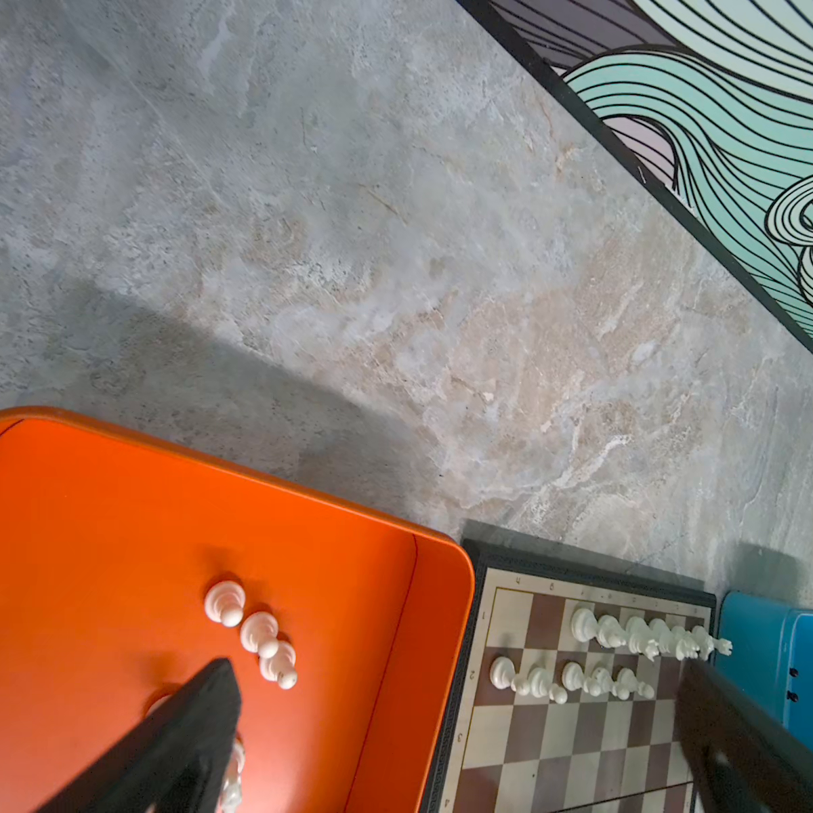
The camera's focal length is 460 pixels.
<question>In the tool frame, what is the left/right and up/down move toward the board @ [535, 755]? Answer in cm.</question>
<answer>Shift 5.2 centimetres right and 21.8 centimetres down.</answer>
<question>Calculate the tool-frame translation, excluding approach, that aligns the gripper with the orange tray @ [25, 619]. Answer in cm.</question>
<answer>Shift 15.5 centimetres left and 4.7 centimetres down.</answer>
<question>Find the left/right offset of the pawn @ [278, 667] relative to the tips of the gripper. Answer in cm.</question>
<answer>Close to 7.6 centimetres left.</answer>
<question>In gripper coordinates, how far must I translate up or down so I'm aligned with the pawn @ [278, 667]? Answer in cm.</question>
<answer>It's 9.3 centimetres down in the gripper's frame.</answer>
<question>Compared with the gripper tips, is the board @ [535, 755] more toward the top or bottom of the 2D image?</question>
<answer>The board @ [535, 755] is nearer the bottom of the 2D image than the gripper tips.</answer>
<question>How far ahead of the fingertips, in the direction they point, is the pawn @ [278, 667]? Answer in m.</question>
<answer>0.073 metres or so.</answer>
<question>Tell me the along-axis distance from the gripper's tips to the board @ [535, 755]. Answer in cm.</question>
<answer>Looks like 10.6 centimetres.</answer>
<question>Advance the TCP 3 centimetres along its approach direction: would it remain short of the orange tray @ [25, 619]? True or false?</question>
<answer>True</answer>
